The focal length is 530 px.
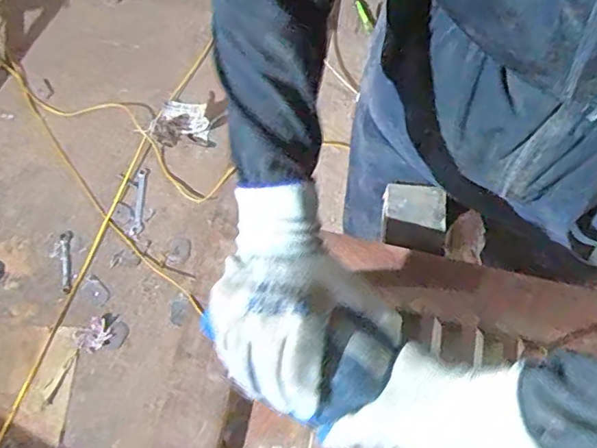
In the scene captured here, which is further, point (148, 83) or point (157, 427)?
point (148, 83)

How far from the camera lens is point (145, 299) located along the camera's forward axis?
1336mm

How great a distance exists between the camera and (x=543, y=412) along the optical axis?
284 mm

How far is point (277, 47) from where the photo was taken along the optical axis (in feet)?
1.149

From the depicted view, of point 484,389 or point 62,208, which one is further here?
point 62,208

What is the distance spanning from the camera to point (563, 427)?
280 mm

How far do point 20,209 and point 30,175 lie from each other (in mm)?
103

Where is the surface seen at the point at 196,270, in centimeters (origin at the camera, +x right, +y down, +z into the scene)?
(-26.5, 12.1, 137.5)

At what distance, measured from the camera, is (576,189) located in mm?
424

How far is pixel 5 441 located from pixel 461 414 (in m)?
1.211

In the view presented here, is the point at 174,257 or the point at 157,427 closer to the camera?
the point at 157,427

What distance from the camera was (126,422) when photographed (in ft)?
4.050

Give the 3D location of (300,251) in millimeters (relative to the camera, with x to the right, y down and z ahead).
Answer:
(1, 19, 367)

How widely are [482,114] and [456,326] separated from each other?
8.16 inches

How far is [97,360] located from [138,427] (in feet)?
0.613

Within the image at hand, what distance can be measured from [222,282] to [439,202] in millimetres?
341

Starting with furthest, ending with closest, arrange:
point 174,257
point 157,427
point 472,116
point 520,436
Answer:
point 174,257, point 157,427, point 472,116, point 520,436

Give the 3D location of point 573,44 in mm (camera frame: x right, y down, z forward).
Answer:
(115, -75, 223)

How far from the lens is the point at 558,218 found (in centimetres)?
46.4

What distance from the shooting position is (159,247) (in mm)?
1398

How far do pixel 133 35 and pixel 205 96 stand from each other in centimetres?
40.5

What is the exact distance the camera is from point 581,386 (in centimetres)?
28.0

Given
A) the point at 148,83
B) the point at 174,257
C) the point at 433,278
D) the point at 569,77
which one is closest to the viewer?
the point at 569,77
